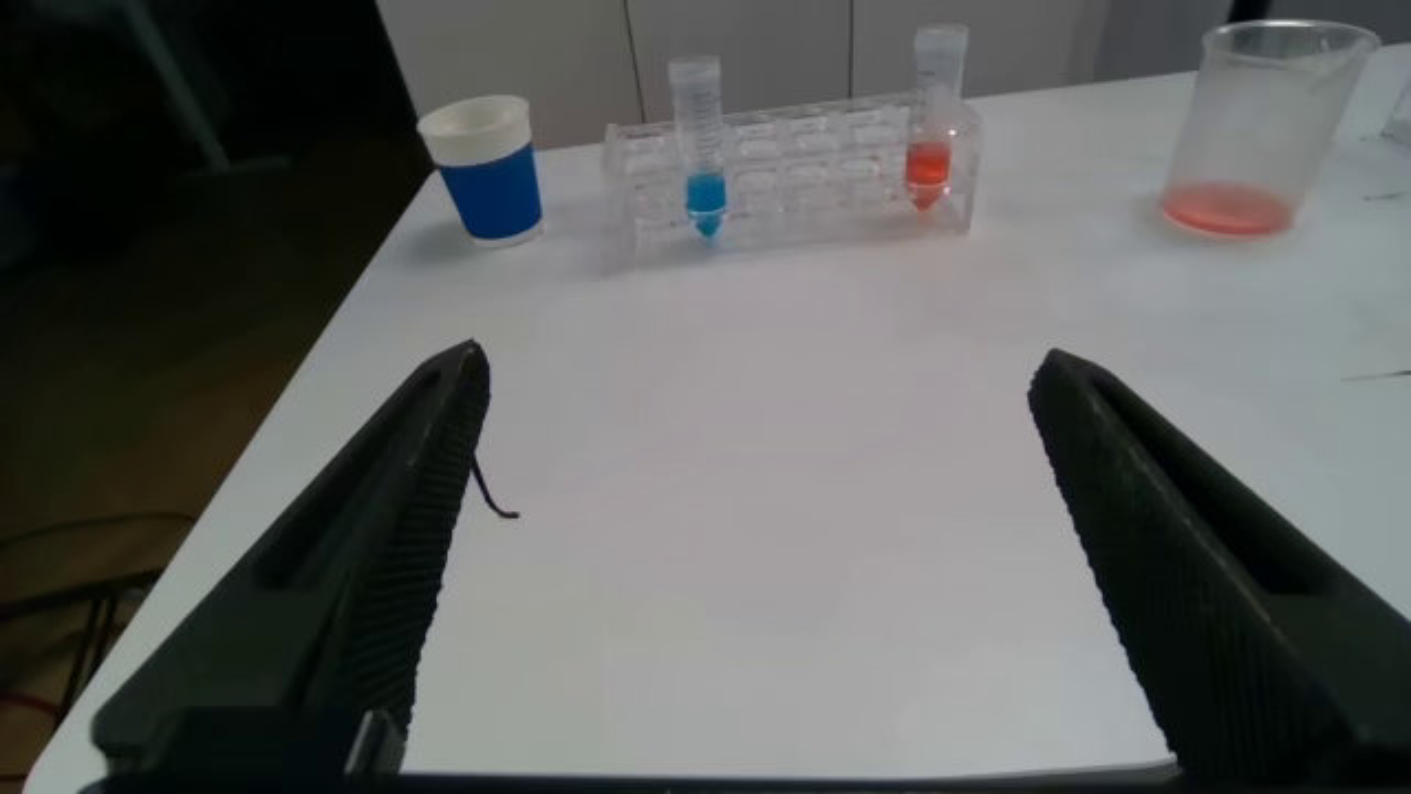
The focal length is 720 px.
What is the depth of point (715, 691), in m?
0.26
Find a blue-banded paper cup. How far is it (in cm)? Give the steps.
Pixel: (508, 208)
Edge pixels: (470, 100), (489, 245)
Size in the image = sqrt((489 - 470)^2 + (245 - 100)^2) = 146 px
Physical size: about 10.6 cm
Depth = focal length * physical size / size in the image = 720 * 10.6 / 146 = 52.3 cm
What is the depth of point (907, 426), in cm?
34.4
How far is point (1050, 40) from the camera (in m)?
1.06
